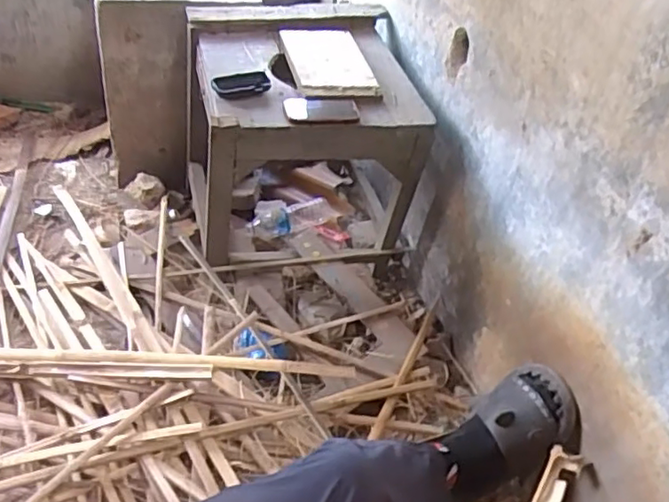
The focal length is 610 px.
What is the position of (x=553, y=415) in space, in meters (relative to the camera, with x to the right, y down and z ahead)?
(0.331, 0.249, 0.973)

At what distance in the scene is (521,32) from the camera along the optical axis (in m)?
0.972

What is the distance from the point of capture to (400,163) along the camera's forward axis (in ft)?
3.870

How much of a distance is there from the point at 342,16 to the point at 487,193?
1.881 feet

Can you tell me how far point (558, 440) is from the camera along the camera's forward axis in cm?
96.9

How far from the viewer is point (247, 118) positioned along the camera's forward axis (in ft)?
3.461

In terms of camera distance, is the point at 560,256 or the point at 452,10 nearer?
the point at 560,256

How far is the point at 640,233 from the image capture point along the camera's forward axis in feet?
2.648

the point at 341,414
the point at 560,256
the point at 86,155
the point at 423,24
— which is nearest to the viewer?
the point at 560,256

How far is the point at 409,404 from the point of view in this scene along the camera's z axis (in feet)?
3.844

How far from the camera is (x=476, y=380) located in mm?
1222

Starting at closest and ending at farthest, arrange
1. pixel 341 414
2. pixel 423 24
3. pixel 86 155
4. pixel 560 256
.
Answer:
pixel 560 256 → pixel 341 414 → pixel 423 24 → pixel 86 155

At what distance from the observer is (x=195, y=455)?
987 millimetres

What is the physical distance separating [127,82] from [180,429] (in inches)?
33.25

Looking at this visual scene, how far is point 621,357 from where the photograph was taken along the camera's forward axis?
868mm

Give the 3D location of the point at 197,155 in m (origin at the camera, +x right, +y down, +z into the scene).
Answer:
(-0.340, -0.237, 1.487)

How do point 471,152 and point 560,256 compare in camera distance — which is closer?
point 560,256

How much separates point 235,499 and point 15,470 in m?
0.511

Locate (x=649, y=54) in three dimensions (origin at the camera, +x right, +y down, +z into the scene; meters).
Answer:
(0.376, -0.237, 0.752)

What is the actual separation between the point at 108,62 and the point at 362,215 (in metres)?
0.718

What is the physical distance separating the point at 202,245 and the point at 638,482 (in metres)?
0.931

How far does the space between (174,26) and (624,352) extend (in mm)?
1036
